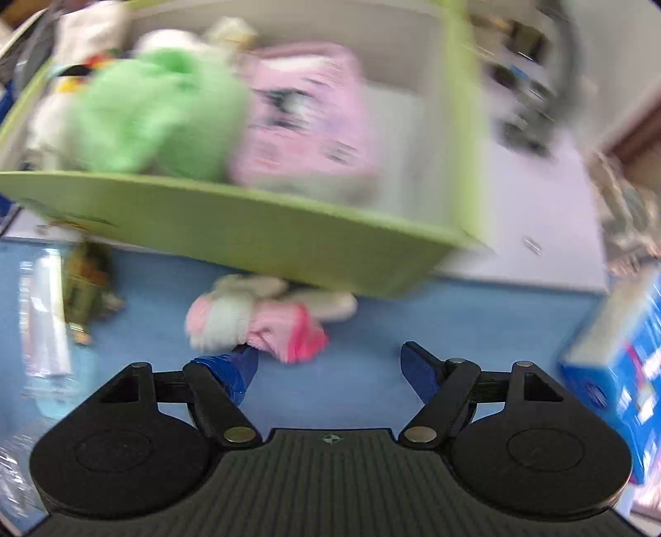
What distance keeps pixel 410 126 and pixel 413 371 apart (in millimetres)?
148

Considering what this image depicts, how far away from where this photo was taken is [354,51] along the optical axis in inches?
6.26

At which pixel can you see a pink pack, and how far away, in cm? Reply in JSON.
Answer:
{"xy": [310, 124], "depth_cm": 13.9}

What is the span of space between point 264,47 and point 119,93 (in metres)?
0.131

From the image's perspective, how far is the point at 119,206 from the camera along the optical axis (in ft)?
0.301

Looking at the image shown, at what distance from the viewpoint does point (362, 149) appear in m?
0.136

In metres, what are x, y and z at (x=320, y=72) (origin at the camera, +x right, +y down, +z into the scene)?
(-0.006, -0.110, 0.146)

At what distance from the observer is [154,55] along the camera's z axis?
86 millimetres

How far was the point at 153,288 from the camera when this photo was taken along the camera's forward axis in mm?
167

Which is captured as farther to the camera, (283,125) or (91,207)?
(283,125)

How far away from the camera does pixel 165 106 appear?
87 mm

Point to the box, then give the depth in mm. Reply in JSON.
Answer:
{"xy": [247, 231], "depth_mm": 90}

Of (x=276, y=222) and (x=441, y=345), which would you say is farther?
(x=441, y=345)

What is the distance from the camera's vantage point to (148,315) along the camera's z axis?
163 mm

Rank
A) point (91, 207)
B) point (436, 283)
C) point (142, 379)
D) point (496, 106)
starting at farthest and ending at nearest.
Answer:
point (496, 106) → point (436, 283) → point (91, 207) → point (142, 379)

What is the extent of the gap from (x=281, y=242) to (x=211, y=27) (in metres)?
0.177

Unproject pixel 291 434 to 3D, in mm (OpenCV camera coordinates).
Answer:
(-8, 34, 57)

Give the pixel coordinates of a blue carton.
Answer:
[619,371]

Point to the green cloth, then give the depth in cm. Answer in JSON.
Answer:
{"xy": [157, 115], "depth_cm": 8.5}

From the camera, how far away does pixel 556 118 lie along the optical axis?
139 millimetres

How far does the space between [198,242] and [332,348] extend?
0.086 m
